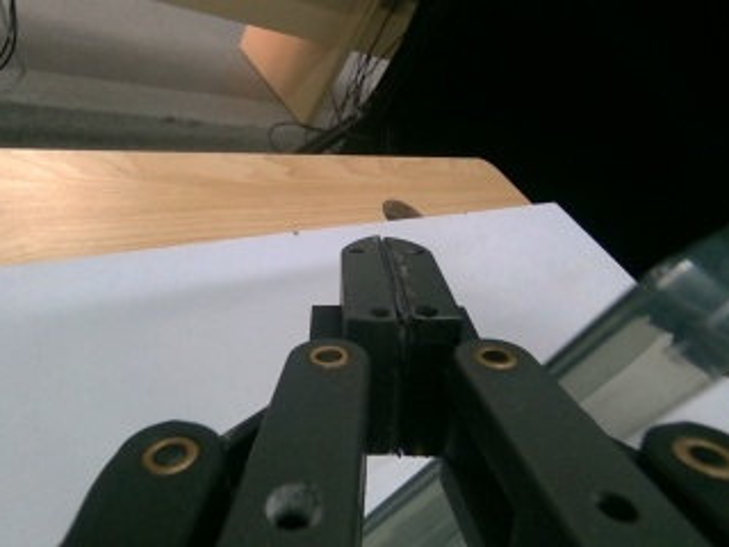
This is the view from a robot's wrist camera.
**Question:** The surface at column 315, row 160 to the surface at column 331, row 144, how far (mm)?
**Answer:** 1197 mm

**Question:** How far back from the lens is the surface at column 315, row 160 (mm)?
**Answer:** 428 mm

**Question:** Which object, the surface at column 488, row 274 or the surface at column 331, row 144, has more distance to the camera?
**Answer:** The surface at column 331, row 144

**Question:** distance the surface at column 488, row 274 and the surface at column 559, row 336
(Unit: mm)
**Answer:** 70 mm

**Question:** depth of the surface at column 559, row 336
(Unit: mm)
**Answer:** 391 mm

